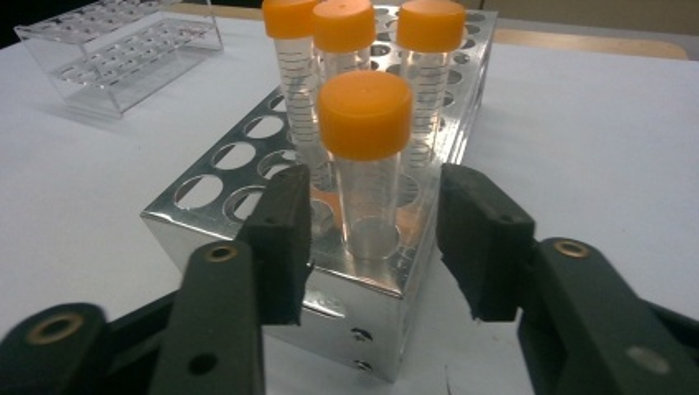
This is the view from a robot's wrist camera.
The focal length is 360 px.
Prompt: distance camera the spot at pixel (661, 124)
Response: 27 centimetres

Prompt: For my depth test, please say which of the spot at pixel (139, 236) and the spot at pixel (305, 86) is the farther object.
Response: the spot at pixel (139, 236)

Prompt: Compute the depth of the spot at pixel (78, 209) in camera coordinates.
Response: 25 centimetres

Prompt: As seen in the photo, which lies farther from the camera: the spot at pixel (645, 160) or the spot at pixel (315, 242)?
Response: the spot at pixel (645, 160)

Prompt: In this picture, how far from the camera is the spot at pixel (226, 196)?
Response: 14 centimetres

